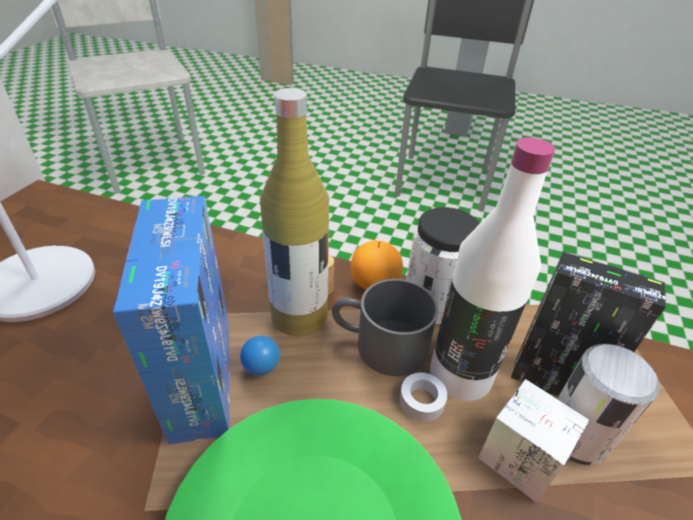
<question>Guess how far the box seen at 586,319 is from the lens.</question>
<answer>18.3 inches</answer>
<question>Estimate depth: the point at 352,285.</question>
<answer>26.6 inches</answer>
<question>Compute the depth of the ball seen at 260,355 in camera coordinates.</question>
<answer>20.6 inches</answer>
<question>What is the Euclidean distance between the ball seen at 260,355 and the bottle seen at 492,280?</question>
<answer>10.5 inches</answer>
